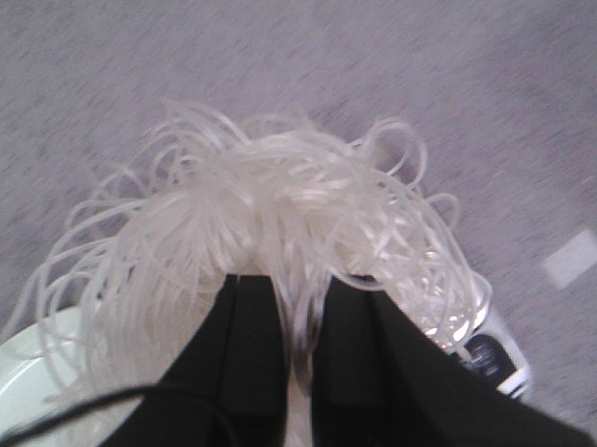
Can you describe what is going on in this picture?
A dark gripper is holding a bundle of thin, pale strands that look like noodles, with the loose ends curling outward. Below it is a grey surface with part of a white, round-edged object at the lower left and a white and dark object at the lower right. A dark cable curves across the bottom of the view.
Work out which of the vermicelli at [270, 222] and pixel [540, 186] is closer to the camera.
Pretty sure it's the vermicelli at [270, 222].
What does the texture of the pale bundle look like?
It is made of many thin, smooth strands that curl and loop over one another.
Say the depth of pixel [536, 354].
About 34.4 cm from the camera.
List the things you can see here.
Pale noodle-like strands, dark gripper fingers, dark cable, white round-edged object, white and dark object, small pale patch, grey surface
